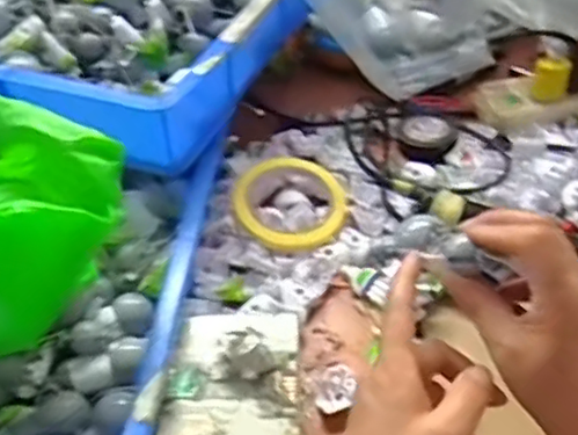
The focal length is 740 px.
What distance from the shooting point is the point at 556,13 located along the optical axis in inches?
29.93

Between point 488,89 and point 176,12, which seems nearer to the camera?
point 176,12

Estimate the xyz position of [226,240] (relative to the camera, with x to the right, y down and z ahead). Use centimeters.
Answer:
(-5.5, 2.0, 64.9)

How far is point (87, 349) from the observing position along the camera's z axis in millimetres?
547

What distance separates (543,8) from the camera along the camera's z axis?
758mm

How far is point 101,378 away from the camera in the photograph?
1.779 ft

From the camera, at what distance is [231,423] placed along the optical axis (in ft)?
1.598

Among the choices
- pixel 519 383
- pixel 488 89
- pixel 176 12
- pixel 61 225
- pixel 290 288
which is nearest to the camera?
pixel 519 383

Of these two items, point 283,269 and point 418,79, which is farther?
point 418,79

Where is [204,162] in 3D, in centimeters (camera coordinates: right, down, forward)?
(-7.6, -4.9, 66.8)

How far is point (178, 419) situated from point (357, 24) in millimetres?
472

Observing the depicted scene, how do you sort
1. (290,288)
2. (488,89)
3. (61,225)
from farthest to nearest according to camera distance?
(488,89) → (290,288) → (61,225)

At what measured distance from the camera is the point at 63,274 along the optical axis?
49.3 centimetres

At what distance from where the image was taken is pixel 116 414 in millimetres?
510

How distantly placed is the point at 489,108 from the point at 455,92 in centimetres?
6.4

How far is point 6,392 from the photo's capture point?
537mm

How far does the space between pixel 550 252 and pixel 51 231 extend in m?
0.301

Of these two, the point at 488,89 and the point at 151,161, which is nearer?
the point at 151,161

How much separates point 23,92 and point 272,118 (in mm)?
269

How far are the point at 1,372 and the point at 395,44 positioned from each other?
51.6 centimetres

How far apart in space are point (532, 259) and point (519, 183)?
0.309 meters

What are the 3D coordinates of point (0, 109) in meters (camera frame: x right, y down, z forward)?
(-0.200, -0.075, 0.511)

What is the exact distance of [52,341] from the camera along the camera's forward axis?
0.552m
